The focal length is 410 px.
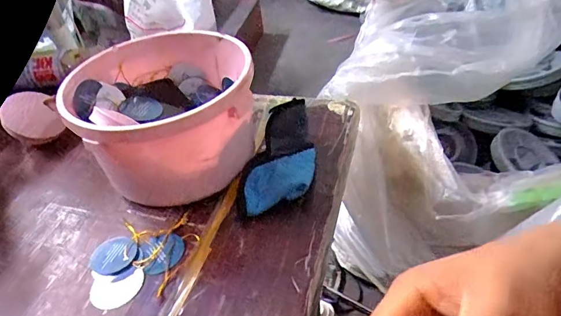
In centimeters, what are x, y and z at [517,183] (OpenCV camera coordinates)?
(35.1, 3.8, 61.2)

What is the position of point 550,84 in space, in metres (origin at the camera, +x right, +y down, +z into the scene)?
(0.526, -0.144, 0.807)

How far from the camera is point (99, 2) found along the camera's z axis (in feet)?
6.443

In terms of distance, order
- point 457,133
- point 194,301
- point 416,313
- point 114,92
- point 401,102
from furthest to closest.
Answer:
1. point 457,133
2. point 401,102
3. point 114,92
4. point 194,301
5. point 416,313

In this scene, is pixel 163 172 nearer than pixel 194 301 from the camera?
No

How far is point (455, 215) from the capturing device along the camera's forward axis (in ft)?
1.901

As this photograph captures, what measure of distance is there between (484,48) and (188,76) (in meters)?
0.438

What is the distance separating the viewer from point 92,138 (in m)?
0.414

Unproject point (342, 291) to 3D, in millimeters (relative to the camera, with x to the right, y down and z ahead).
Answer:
(179, 385, 1193)

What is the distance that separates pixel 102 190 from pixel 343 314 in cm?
81.3

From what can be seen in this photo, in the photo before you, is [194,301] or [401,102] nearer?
[194,301]

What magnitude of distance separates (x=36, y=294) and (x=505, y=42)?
0.684 metres

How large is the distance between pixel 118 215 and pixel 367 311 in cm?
83.9

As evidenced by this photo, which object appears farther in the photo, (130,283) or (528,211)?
(528,211)

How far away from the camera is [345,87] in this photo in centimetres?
65.5

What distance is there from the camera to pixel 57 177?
0.557 meters

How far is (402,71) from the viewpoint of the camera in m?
0.623

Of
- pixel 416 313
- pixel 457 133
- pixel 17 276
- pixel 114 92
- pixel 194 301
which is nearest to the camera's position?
pixel 416 313

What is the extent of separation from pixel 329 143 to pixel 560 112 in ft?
1.579

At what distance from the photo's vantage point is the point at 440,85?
615 millimetres

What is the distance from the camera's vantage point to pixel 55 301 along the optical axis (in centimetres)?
41.7

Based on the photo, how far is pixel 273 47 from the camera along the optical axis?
2168 mm

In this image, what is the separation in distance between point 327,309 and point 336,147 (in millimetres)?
668
